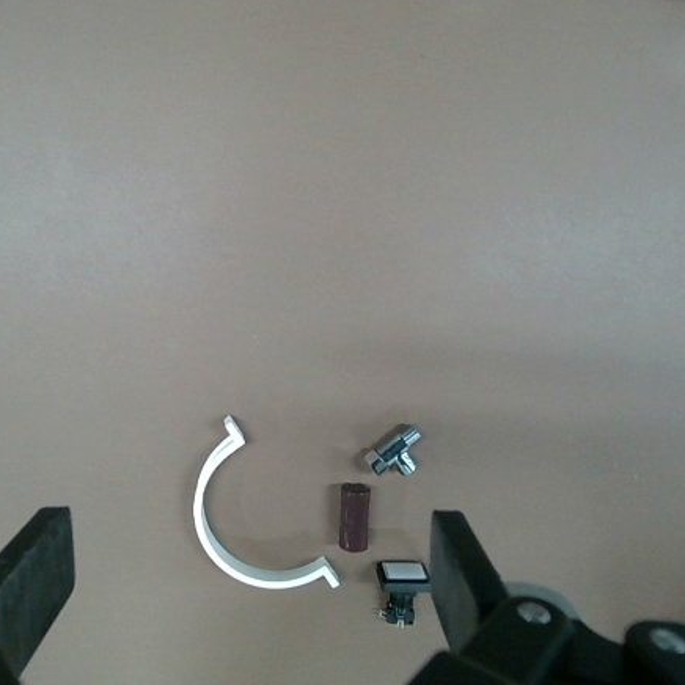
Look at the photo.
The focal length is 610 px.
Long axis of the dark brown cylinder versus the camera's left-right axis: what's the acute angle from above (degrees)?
86

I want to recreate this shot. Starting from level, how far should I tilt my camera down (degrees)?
79

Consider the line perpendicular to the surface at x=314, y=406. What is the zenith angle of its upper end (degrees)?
0

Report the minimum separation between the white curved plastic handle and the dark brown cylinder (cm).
2

